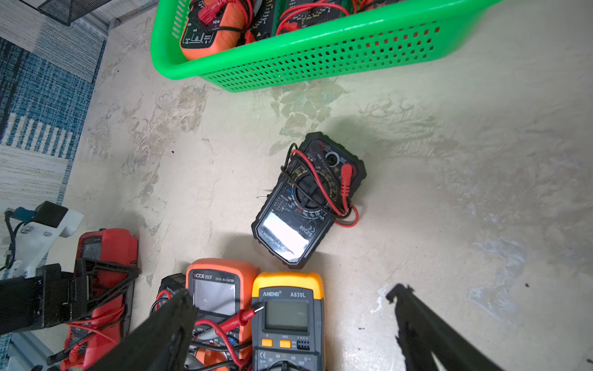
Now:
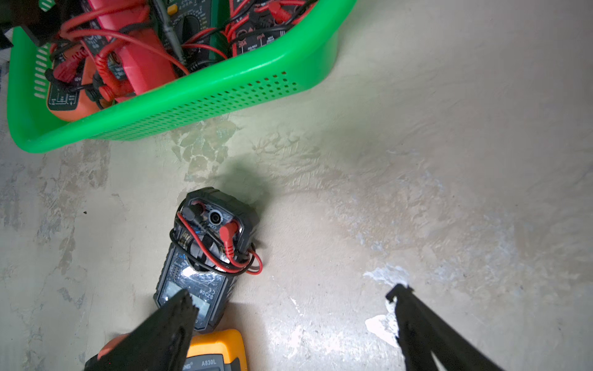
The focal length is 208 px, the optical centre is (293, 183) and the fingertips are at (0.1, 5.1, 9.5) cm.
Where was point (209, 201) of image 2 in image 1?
[329, 143]
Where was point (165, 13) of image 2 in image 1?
out of view
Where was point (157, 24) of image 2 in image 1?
out of view
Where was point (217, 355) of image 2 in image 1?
[307, 289]
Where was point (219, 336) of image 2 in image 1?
[309, 274]
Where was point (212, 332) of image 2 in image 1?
[299, 271]
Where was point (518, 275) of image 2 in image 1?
out of view
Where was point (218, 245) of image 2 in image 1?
[329, 186]
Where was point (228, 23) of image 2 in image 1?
out of view
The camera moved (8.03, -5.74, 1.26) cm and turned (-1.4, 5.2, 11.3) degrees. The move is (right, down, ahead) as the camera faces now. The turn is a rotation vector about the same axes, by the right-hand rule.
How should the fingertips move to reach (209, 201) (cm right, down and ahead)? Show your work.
Same point in image 1: (329, 143)
Lens distortion: small
With the camera's turn undone = (329, 143) rotated by (1.4, -5.2, -11.3) degrees = (301, 134)
Shift in x = 301 - 209 = 92 px
Pixels from centre = 301 - 293 = 8 px
Depth = (focal length × move right - pixels from centre × move ahead) / shift = (208 × 8.03 - 8 × 1.26) / 92 = (1670.24 - 10.08) / 92 = 1660.16 / 92 = 18.0 cm
Right of the camera ≈ -7.2 cm
Down from the camera ≈ 1.4 cm
Offset = (right, down, depth) - fingertips = (-7.2, 1.4, 18.0) - (0.1, 5.1, 9.5) = (-7.3, -3.7, 8.5) cm
Between the fingers? no
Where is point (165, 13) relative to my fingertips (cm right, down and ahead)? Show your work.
Same point in image 1: out of view, so can't triangulate
Depth ≈ 18.0 cm
Right of the camera ≈ -11.1 cm
Down from the camera ≈ -13.8 cm
Offset = (right, down, depth) - fingertips = (-11.1, -13.8, 18.0) - (0.1, 5.1, 9.5) = (-11.2, -18.9, 8.5) cm
Between the fingers? no
